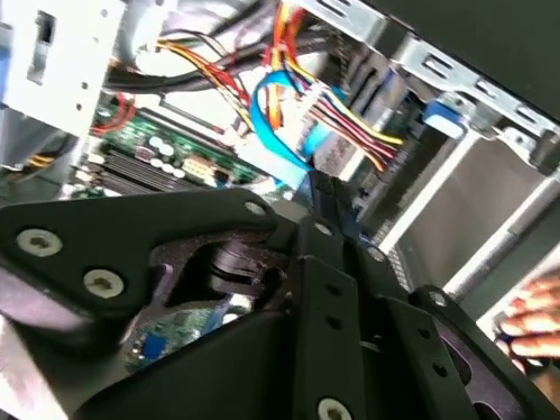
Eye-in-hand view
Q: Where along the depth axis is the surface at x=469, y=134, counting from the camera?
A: ~20.0 cm
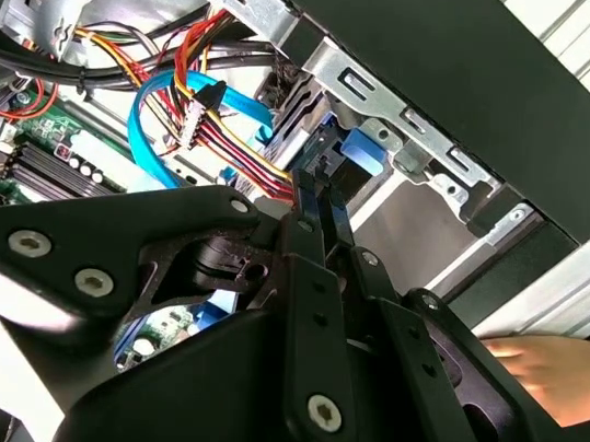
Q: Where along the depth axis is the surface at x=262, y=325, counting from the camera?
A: ~8.6 cm
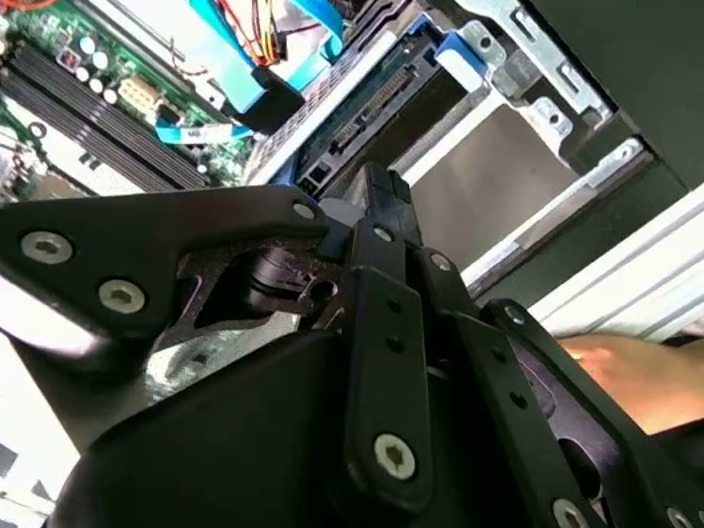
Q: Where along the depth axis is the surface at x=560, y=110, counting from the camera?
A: ~17.0 cm
